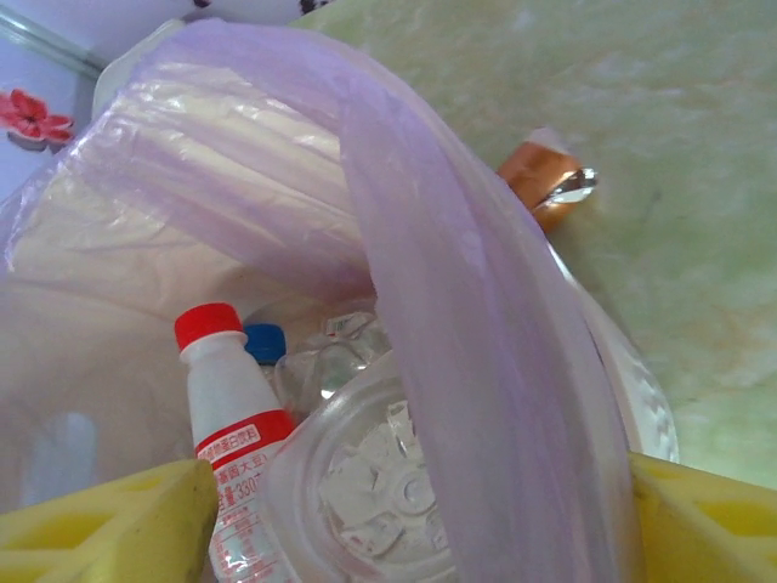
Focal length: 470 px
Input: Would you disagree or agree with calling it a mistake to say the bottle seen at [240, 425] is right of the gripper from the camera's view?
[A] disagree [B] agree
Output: [B]
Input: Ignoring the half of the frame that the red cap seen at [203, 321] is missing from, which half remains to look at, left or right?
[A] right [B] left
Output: [B]
